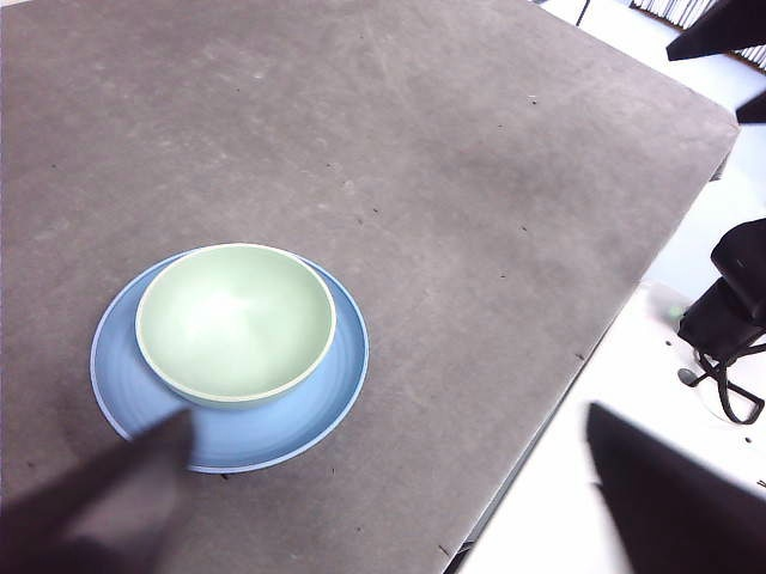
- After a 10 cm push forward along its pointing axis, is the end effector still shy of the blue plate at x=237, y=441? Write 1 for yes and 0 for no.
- 1
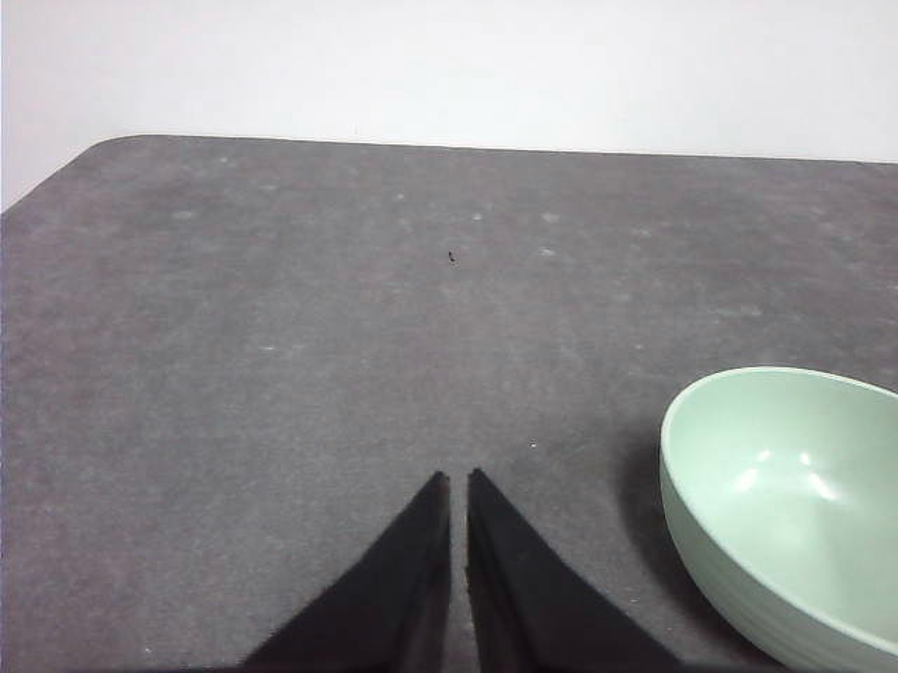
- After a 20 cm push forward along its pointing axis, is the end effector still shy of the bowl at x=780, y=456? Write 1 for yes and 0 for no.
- 0
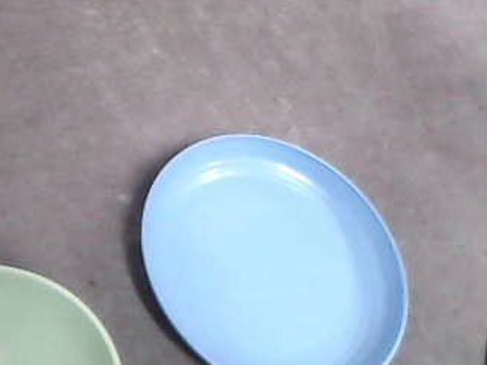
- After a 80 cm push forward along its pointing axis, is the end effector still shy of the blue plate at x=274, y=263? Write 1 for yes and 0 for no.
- 0
